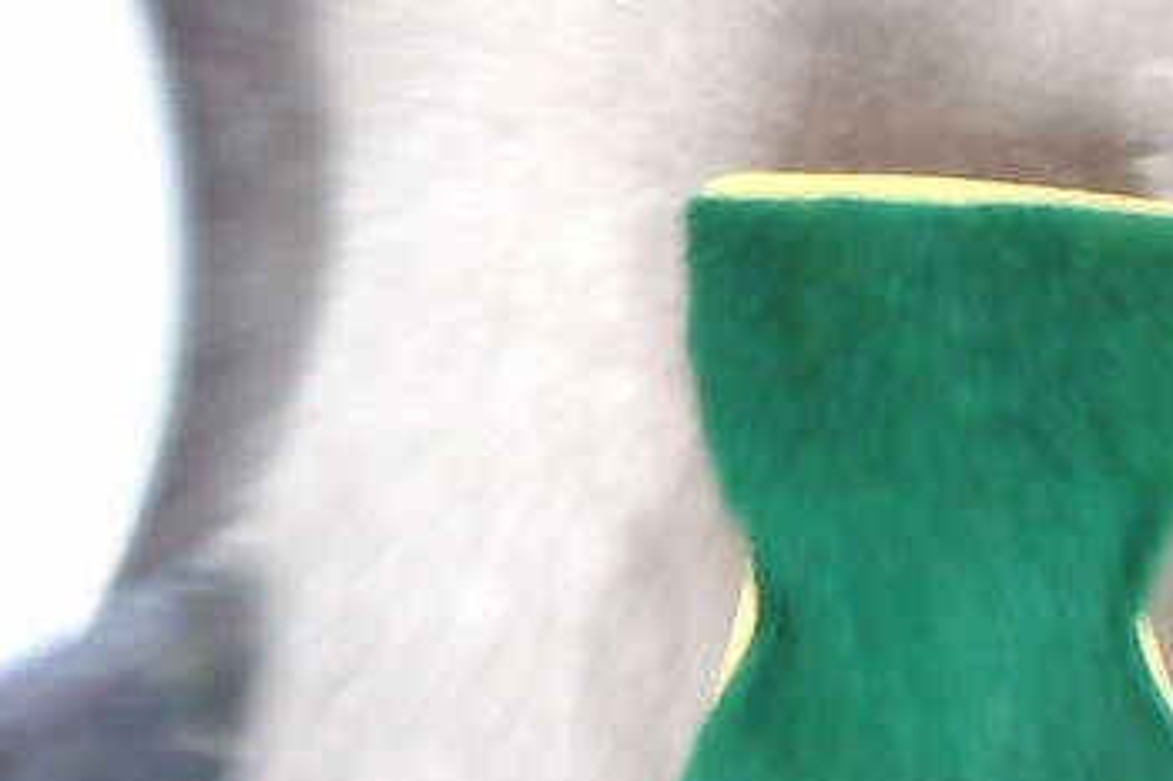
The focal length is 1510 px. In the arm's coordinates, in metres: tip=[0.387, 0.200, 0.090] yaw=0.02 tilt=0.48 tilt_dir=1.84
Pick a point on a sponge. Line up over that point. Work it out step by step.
Sponge: pixel (970, 387)
Where the gripper would land: (815, 549)
Gap right in the picture ≈ 0.017 m
Gap up in the picture ≈ 0.019 m
Picture right, in the arm's axes = (cos(yaw), sin(yaw)) = (cos(0.02), sin(0.02)) = (1.000, 0.020)
Picture up, in the arm's axes = (-sin(yaw), cos(yaw)) = (-0.020, 1.000)
Move = gap right · picture right + gap up · picture up = 0.017 · (1.000, 0.020) + 0.019 · (-0.020, 1.000) = (0.017, 0.019) m
Goal = tip + move = (0.387, 0.200) + (0.017, 0.019) = (0.404, 0.219) m
Length of the move = √(0.017² + 0.019²) = 0.025 m
Lined up already (within 0.02 m)? 0.025 ≥ 0.02, so no
